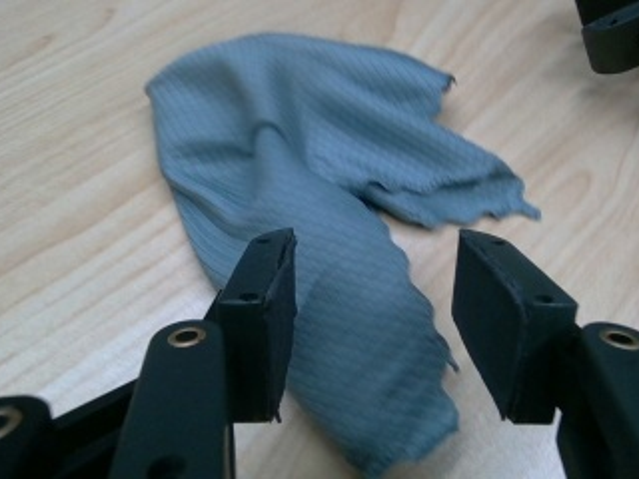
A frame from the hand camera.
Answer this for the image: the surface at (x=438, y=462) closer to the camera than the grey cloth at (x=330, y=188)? yep
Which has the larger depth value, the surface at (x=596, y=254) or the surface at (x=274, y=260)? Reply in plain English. The more distant is the surface at (x=596, y=254).
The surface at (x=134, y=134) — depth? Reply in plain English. It's 0.175m away.
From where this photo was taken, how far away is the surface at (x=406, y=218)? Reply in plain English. Looks like 0.150m.
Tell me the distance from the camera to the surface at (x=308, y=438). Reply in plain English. Close to 0.110m.
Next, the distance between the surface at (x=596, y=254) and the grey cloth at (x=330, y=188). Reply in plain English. approx 0.093m
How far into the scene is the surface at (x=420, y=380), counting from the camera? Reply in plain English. About 0.093m.
